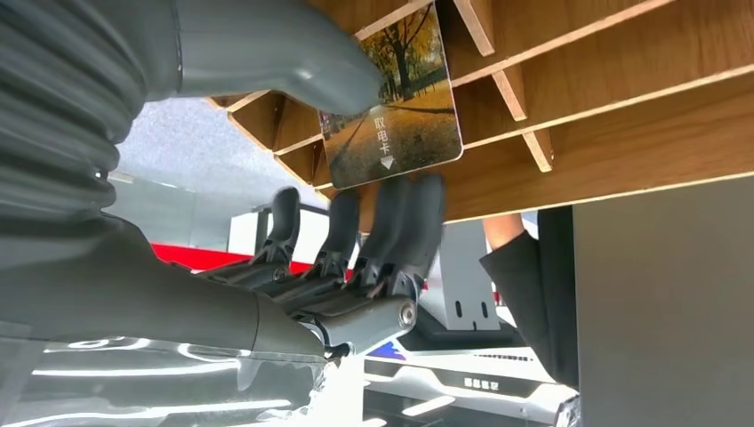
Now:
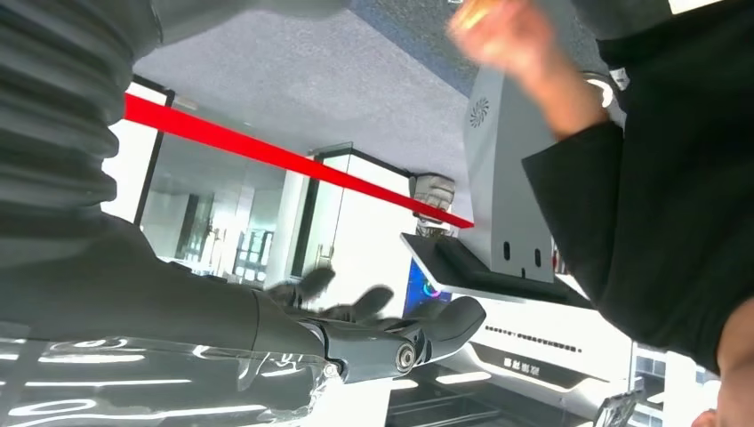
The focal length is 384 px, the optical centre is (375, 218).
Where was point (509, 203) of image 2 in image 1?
[455, 266]
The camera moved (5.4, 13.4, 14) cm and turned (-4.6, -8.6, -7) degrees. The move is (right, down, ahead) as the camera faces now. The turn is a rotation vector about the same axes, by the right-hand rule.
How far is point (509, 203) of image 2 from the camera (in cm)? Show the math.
In image 1: (455, 266)
Lens distortion: small
With the camera's turn undone = (455, 266) rotated by (4.6, 8.6, 7) degrees = (512, 250)
Disparity in y = 250 - 203 = 47 px
Pixels from centre = 250 - 218 = 32 px
Depth = (focal length * move down - pixels from centre * move ahead) / disparity = (384 * 13.4 - 32 * 14) / 47 = (5145.6 - 448) / 47 = 4697.6 / 47 = 99.9 cm
